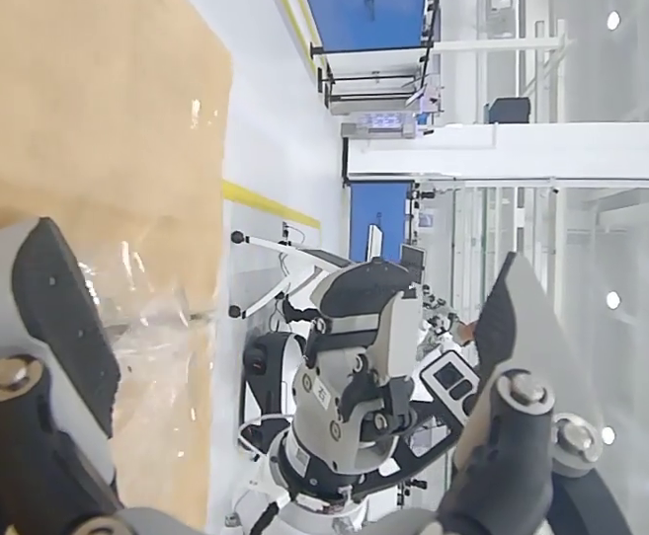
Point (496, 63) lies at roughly 569.0cm from the camera.
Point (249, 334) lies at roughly 296.2cm from the camera.
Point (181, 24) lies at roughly 16.2cm from the camera.
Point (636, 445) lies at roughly 551.0cm from the camera.
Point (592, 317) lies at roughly 601.6cm from the camera.
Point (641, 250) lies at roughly 545.7cm from the camera.
